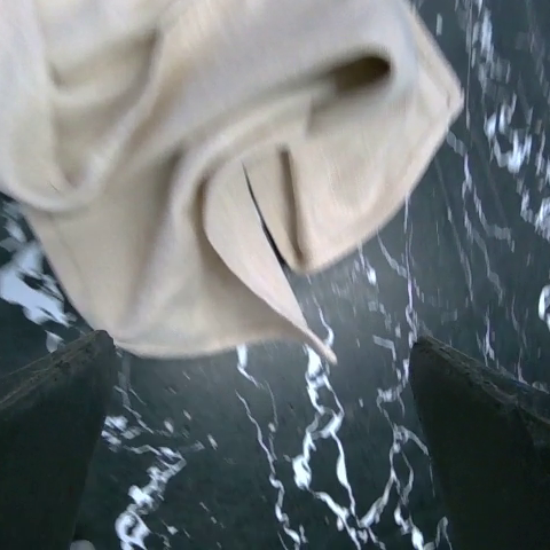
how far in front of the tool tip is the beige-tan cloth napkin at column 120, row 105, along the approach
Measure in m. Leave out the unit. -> 0.131
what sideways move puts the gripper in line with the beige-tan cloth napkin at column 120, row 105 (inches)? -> left: 2.7
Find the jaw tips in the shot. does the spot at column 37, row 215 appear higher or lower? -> higher
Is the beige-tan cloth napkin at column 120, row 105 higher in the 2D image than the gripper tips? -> yes
